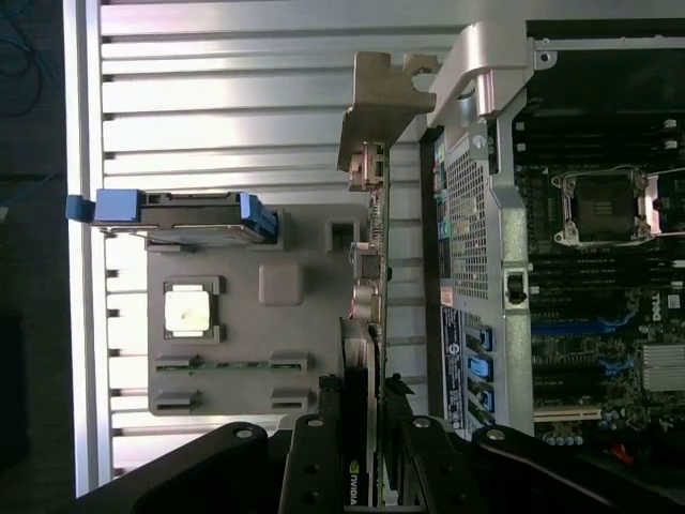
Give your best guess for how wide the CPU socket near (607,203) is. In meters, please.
0.086 meters wide.
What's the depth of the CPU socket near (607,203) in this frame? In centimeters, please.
Looks like 41.1 centimeters.
